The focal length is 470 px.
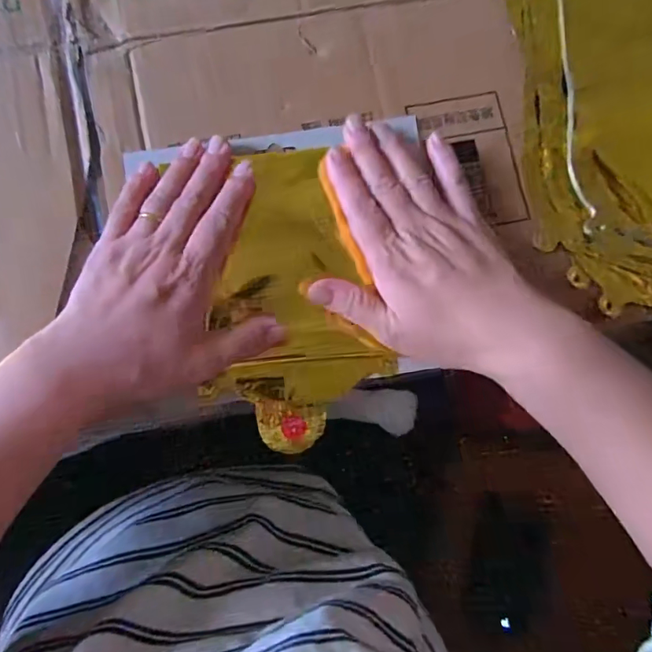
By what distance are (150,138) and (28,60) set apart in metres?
0.10

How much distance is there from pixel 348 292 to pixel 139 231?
4.99 inches

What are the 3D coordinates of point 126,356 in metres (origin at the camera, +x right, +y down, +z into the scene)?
(-0.103, 0.015, 0.232)

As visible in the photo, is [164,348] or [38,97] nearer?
[164,348]

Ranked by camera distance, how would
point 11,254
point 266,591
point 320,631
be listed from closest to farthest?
point 320,631, point 11,254, point 266,591

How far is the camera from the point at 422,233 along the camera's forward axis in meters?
0.28

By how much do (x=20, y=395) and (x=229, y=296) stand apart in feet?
0.39

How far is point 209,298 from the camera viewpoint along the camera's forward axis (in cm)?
25.7

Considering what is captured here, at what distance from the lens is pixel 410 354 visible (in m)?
0.28

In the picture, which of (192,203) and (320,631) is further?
(192,203)

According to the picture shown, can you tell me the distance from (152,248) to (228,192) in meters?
0.06

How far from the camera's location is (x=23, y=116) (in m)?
0.27

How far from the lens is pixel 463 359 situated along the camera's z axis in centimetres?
27.5

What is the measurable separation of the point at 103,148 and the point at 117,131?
1.4 centimetres

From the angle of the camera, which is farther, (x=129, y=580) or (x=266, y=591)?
(x=266, y=591)

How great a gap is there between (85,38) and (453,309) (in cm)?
28.7

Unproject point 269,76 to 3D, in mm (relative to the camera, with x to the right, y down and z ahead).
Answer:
(-38, -169, 303)

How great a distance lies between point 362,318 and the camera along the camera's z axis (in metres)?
0.28

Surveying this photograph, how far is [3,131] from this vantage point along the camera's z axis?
262mm

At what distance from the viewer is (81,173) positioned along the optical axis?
0.892ft

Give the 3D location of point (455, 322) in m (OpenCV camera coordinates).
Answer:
(0.068, -0.004, 0.270)

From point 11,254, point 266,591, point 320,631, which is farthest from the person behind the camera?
point 266,591

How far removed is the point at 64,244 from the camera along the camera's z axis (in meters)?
0.27
